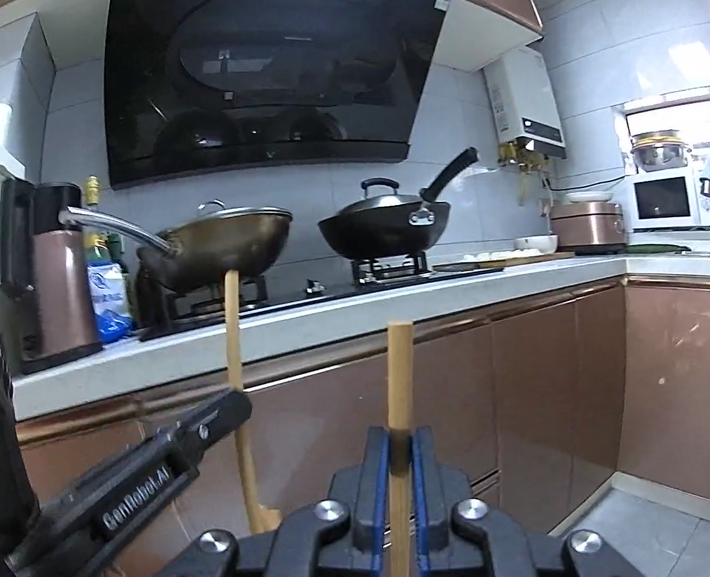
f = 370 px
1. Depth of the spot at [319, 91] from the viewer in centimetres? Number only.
87.8
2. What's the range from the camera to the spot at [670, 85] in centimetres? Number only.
93.4
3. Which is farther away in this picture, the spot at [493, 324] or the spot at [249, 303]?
spot at [249, 303]
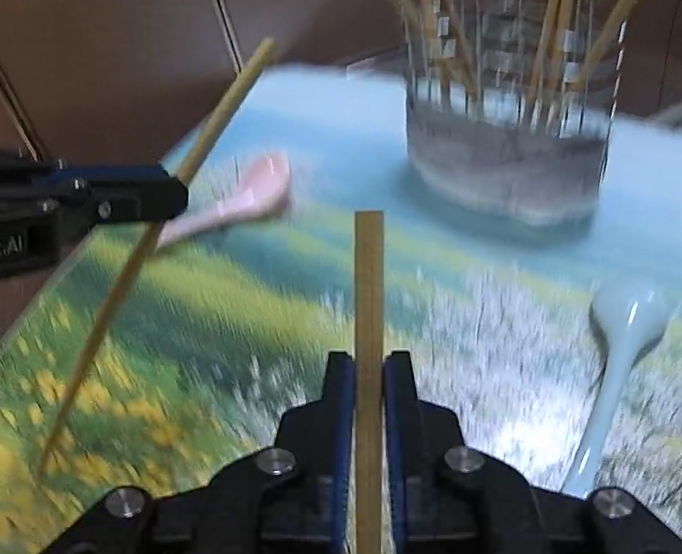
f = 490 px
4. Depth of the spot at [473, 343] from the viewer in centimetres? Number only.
27.9
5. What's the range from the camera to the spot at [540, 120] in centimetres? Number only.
27.1
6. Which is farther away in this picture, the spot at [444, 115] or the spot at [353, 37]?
spot at [353, 37]
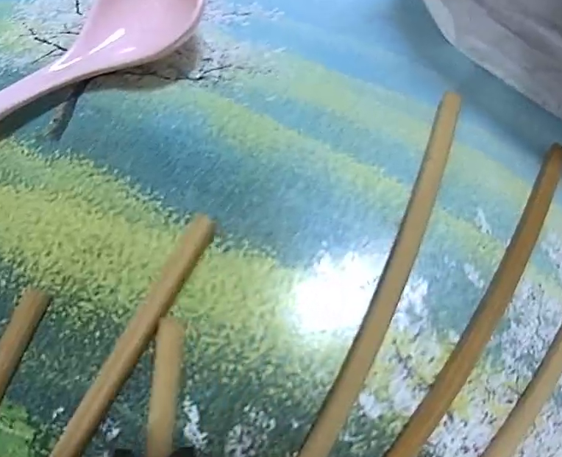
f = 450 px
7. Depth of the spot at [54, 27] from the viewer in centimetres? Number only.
16.7
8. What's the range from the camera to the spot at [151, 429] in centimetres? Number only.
12.0
